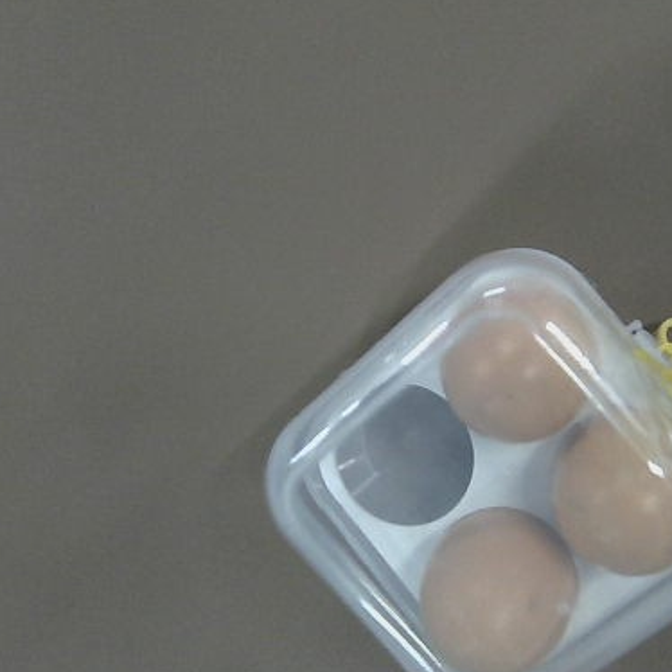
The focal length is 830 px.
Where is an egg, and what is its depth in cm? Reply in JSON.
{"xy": [498, 593], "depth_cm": 21.7}
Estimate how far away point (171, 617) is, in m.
0.308
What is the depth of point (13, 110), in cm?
30.0
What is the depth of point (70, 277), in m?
0.302
